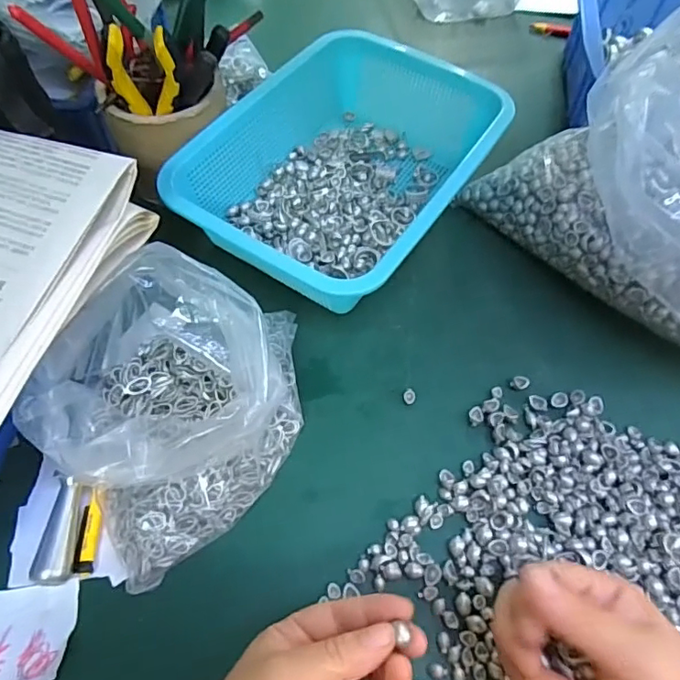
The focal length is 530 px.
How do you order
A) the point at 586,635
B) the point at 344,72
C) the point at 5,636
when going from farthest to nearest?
the point at 344,72, the point at 5,636, the point at 586,635

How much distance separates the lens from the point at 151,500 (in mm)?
328

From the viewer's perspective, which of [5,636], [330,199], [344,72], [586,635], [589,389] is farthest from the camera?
[344,72]

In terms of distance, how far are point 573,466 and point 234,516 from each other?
0.742 feet

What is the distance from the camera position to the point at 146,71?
1.340 feet

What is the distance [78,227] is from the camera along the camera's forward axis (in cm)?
30.1

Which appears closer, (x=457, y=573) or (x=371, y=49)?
(x=457, y=573)

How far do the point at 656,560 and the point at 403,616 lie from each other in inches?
7.00

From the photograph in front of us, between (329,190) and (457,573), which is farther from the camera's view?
(329,190)

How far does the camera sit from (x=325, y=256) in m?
0.438

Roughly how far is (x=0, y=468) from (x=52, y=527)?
65 millimetres

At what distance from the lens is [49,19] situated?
0.415 m

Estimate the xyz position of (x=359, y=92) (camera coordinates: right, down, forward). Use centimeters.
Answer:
(1.9, -24.4, 52.4)

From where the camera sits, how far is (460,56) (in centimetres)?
60.9

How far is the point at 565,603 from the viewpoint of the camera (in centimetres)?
23.9

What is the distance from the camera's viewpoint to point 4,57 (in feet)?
1.095

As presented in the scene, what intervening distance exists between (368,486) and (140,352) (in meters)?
0.178

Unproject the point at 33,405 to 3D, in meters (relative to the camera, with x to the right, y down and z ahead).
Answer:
(-0.176, 0.038, 0.307)

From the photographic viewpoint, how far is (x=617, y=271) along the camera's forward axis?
390 millimetres

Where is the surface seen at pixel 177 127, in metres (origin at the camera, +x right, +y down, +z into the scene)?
(-0.124, -0.161, 0.405)

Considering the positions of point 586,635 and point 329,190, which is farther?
point 329,190

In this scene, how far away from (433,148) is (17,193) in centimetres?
35.7

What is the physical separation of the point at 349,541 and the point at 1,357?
222 millimetres
